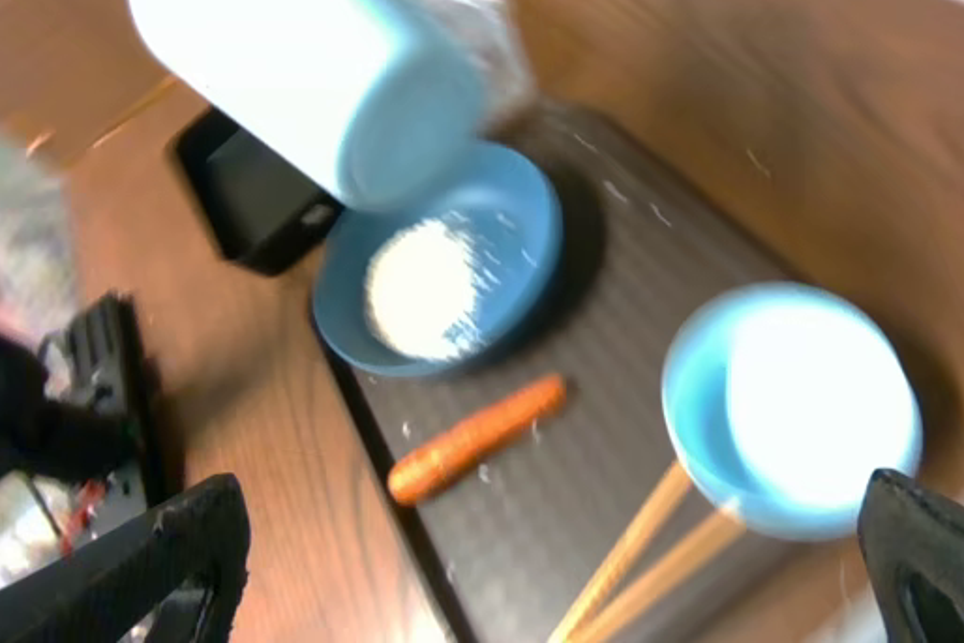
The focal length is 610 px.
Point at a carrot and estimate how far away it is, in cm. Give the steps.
Position in the image: (439, 462)
Edges: (393, 492), (563, 379)
Apparent size = √((563 - 393)² + (492 - 379)²) = 204 px
Physical size ≈ 13.5 cm
Distance = focal length · physical size / apparent size = 610 · 13.5 / 204 = 40.4 cm
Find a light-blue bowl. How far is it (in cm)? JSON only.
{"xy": [784, 520], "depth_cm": 29.2}
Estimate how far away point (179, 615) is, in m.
0.079
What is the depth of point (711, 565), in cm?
33.3
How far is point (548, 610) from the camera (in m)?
0.351
